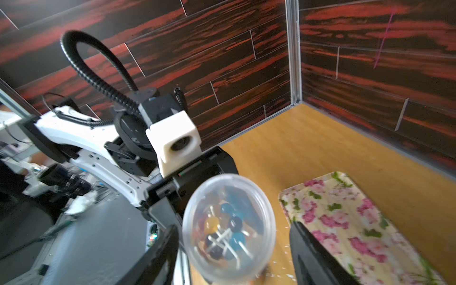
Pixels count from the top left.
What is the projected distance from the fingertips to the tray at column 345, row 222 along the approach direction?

8.5in.

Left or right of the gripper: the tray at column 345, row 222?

Right.

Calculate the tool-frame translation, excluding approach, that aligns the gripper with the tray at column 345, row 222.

11.3in to the right, then 10.4in down.

